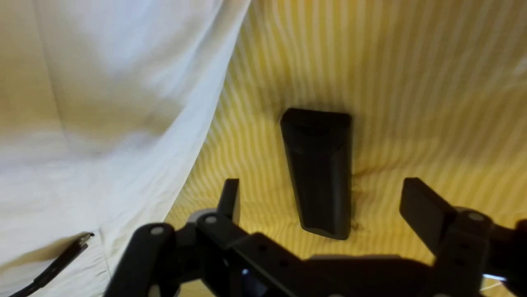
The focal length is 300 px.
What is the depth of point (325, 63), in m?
0.194
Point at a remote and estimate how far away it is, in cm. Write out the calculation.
Position in the image: (318, 177)
Opposite edges: (290, 173), (351, 174)
Apparent size = sqrt((351 - 290)^2 + (174 - 173)^2) = 61 px
Physical size ≈ 5.2 cm
Distance from the camera = focal length * physical size / apparent size = 300 * 5.2 / 61 = 25.6 cm
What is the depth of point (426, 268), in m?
0.092
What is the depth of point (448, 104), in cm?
19.2
